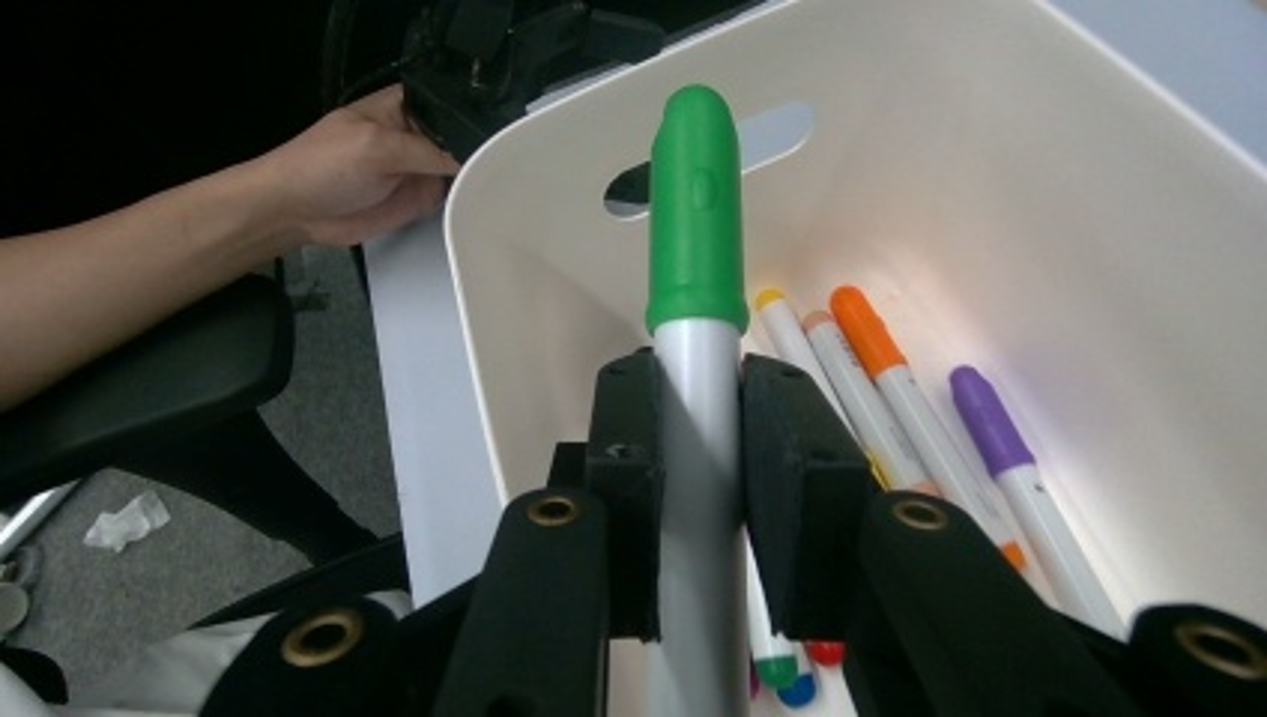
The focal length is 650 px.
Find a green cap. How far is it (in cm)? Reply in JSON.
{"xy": [697, 216], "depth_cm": 11.2}
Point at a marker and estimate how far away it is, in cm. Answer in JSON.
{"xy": [990, 428], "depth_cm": 24.7}
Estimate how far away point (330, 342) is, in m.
1.245
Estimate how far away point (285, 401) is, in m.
1.204
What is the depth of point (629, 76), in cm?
19.6
